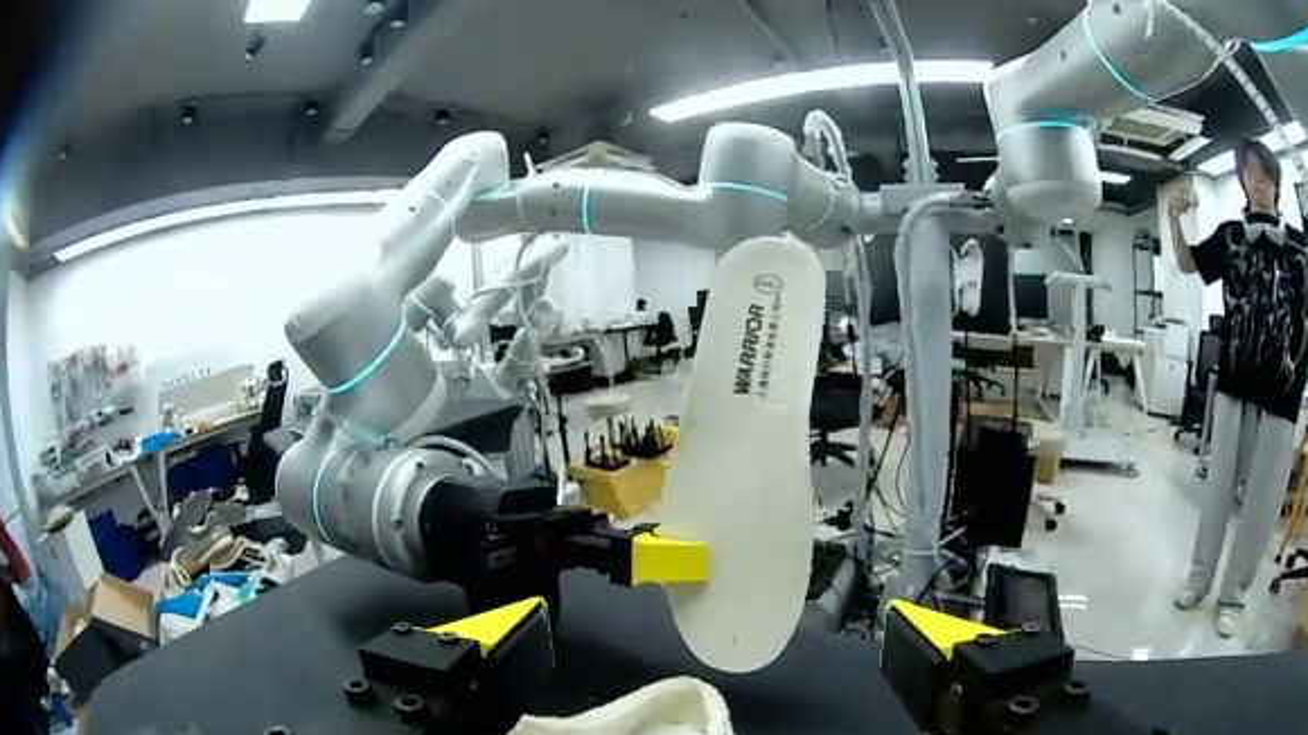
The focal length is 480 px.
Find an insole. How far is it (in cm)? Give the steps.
Pixel: (738, 485)
Opposite edges: (676, 451), (809, 457)
Size in the image = sqrt((809 - 676)^2 + (457 - 451)^2) = 133 px
Real size: about 7.2 cm
Depth = focal length * real size / size in the image = 480 * 7.2 / 133 = 26.0 cm
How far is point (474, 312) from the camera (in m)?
1.276
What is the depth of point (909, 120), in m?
0.790
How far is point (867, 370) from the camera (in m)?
1.097
